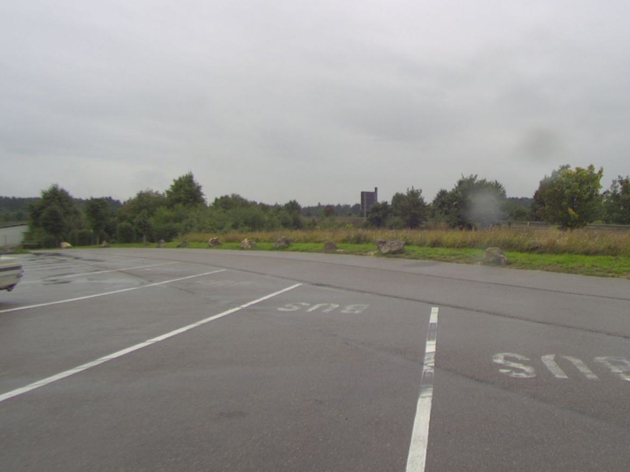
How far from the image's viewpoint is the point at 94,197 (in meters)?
64.6

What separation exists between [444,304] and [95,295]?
709 cm

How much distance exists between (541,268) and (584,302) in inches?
233

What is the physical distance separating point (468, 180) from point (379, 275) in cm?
5172

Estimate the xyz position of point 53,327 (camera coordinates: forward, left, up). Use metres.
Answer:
(8.00, 3.62, -1.23)

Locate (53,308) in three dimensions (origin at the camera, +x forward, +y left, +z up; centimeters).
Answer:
(960, 433, -118)

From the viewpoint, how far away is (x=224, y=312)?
9.19 m

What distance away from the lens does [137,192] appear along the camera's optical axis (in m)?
79.9

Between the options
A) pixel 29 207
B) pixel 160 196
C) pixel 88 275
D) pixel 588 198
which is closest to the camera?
pixel 88 275

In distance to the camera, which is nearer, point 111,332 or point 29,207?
point 111,332

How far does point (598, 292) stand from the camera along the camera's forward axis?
10.8 metres

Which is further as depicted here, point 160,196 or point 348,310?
point 160,196

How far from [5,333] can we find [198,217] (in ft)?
199

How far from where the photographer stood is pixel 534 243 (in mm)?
18751

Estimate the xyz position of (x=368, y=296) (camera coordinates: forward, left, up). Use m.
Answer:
(10.97, -1.12, -1.19)

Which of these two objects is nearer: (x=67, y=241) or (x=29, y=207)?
(x=67, y=241)

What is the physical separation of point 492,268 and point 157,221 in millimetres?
61175

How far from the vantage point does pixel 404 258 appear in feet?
64.2

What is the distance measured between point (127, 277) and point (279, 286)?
204 inches

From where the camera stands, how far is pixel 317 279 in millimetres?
14528

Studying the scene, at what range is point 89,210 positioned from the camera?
6454cm

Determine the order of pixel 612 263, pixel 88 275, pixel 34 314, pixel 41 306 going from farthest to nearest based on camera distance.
pixel 88 275 > pixel 612 263 > pixel 41 306 > pixel 34 314

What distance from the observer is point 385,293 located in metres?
11.4
